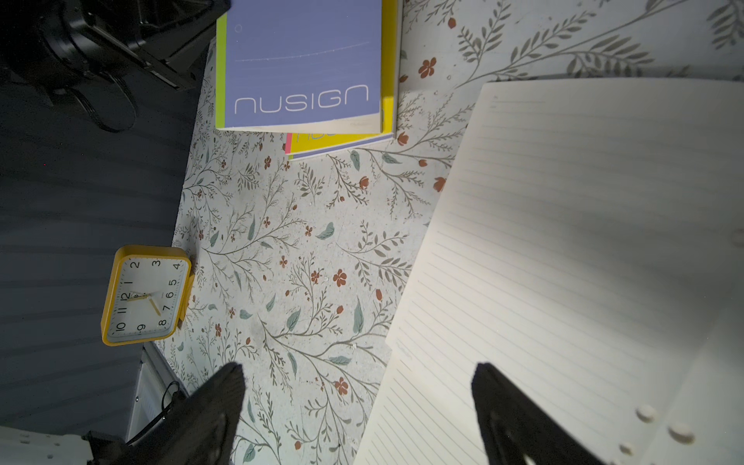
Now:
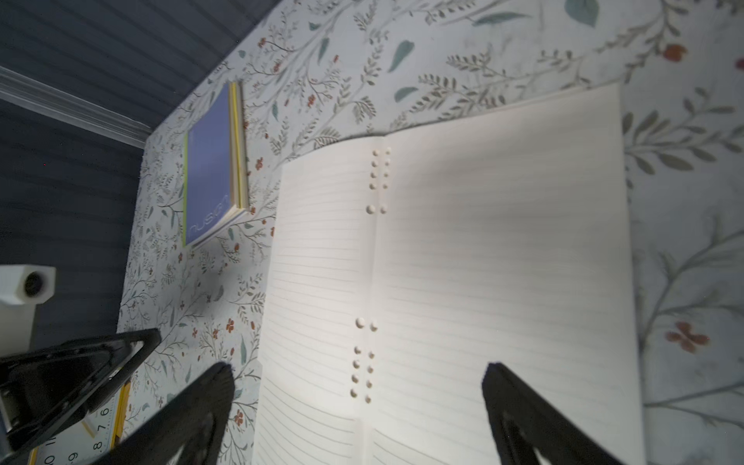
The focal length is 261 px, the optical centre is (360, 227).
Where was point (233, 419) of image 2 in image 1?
[330, 383]
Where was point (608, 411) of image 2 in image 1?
out of view
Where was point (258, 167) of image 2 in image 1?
[424, 74]
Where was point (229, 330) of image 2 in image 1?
[338, 283]
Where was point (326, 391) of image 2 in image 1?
hidden
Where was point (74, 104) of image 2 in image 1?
out of view
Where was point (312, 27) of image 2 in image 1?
out of view
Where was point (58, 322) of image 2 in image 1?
[121, 186]
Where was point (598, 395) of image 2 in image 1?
out of view
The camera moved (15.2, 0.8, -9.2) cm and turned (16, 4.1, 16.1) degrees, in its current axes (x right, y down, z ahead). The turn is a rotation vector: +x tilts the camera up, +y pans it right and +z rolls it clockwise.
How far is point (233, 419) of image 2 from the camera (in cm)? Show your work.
Same point in image 1: (330, 383)
Lens distortion: small, but non-square pixels can throw off triangulation
Depth ≈ 29.8 cm
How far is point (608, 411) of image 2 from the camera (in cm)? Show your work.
Same point in image 1: out of view, so can't triangulate
Depth ≈ 12.7 cm
